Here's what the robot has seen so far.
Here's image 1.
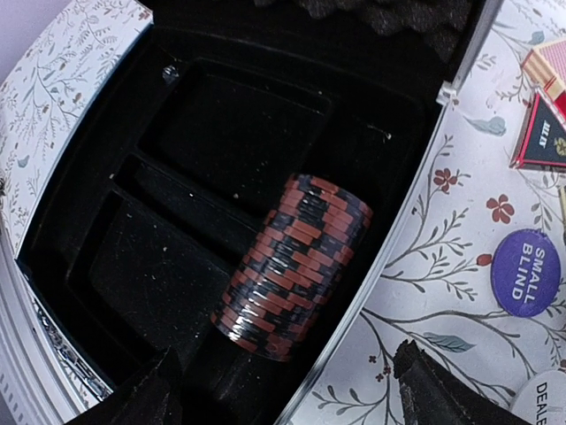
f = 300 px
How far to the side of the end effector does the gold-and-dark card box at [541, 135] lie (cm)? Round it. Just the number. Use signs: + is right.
+15
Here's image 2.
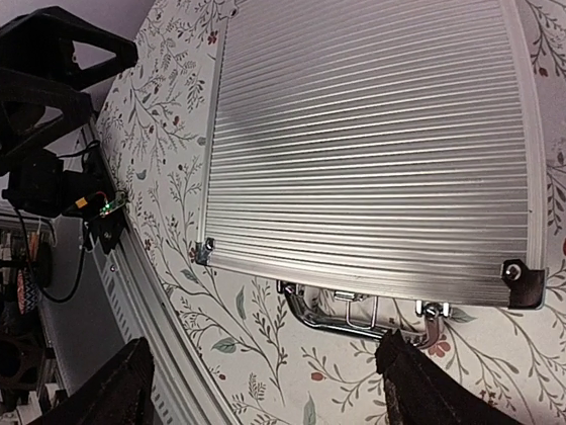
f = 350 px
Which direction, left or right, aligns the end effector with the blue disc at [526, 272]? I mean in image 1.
right
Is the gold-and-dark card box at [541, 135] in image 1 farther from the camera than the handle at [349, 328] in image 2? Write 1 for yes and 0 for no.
0
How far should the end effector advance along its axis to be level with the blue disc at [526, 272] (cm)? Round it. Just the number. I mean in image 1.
3
